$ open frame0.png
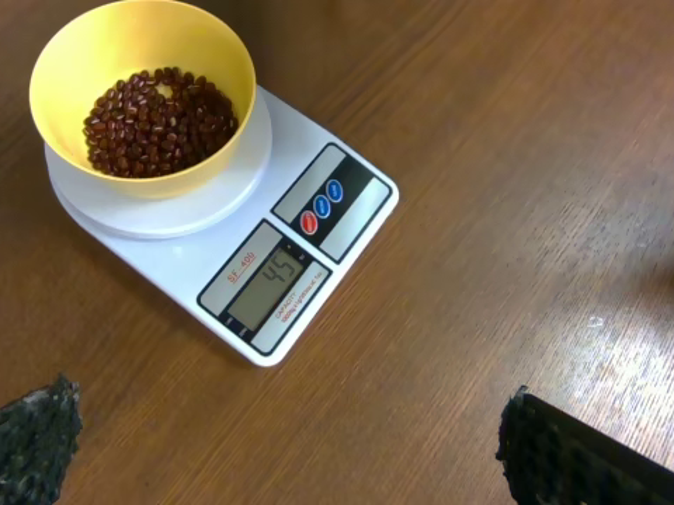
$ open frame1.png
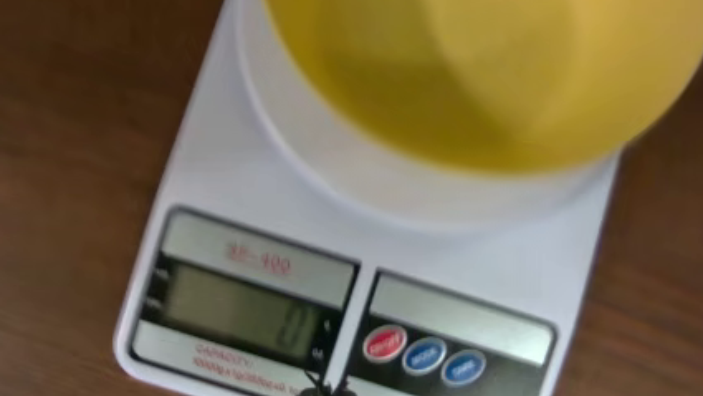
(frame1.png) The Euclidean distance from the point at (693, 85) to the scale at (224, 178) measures 19.7 centimetres.
